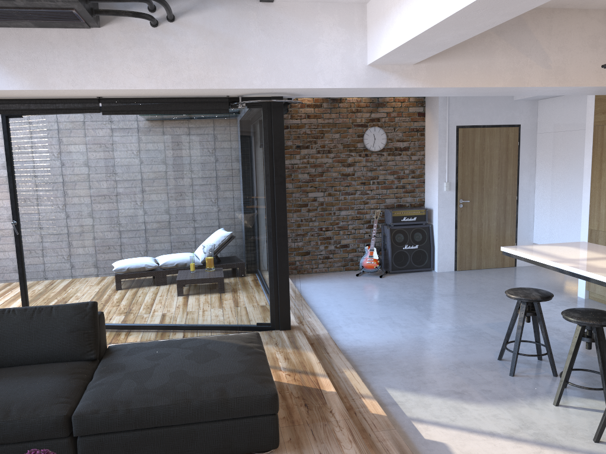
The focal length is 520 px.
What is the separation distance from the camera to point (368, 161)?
7.82 m

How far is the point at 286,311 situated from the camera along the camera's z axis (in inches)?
185

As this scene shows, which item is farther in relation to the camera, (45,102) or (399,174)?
(399,174)

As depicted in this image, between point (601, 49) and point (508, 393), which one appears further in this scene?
point (601, 49)

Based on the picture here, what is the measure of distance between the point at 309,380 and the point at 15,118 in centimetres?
354

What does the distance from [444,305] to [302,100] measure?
3527 mm

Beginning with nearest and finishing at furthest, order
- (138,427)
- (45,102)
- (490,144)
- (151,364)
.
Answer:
(138,427) → (151,364) → (45,102) → (490,144)

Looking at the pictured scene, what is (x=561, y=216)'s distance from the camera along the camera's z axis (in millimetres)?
7297

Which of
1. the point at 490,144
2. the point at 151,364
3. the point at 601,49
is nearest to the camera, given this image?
the point at 151,364

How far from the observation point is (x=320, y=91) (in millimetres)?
4168

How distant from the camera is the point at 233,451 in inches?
106

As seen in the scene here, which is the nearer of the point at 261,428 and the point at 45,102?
the point at 261,428

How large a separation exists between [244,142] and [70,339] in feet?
7.20

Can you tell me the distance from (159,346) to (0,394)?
0.92 meters

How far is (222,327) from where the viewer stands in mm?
4804

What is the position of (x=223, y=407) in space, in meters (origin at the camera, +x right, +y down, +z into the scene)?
(-0.40, 0.87, 2.64)

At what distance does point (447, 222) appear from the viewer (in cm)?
769

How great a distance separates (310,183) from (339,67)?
12.4 feet

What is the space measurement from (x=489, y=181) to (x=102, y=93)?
5.70 metres

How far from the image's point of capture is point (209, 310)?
481 centimetres

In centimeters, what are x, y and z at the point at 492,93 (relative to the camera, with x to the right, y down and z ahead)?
(167, -126, 464)

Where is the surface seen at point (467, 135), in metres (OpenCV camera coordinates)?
(2.37, -1.43, 7.55)

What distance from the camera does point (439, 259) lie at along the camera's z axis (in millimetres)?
7750
